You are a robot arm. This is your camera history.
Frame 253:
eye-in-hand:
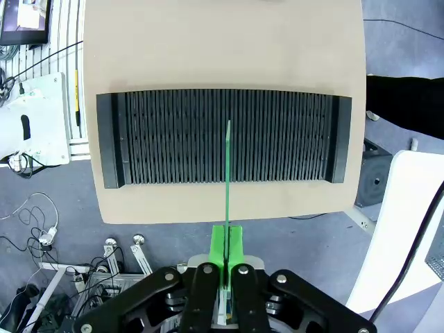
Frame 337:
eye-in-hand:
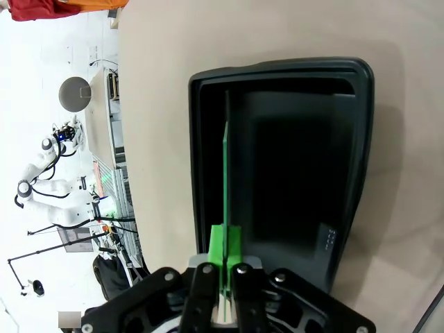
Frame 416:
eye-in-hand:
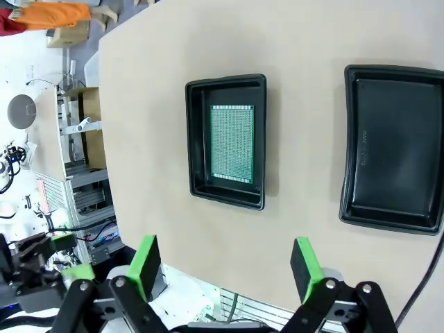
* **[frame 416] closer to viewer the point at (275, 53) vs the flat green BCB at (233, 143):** The point at (275, 53).
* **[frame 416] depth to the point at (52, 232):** 132.7 centimeters.
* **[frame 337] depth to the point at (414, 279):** 10.0 centimeters.
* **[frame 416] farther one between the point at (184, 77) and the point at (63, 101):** The point at (63, 101).
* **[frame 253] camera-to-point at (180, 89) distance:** 42.5 centimeters.
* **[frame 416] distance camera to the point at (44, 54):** 229.6 centimeters.
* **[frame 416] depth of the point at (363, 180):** 28.4 centimeters.
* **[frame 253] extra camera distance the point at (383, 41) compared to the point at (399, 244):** 60.0 centimeters.
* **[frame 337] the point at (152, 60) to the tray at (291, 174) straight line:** 26.2 centimeters.
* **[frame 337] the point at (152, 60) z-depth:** 31.3 centimeters.
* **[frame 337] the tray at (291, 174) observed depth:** 16.2 centimeters.
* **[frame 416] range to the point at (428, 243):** 24.0 centimeters.
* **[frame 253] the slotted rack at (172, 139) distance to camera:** 44.9 centimeters.
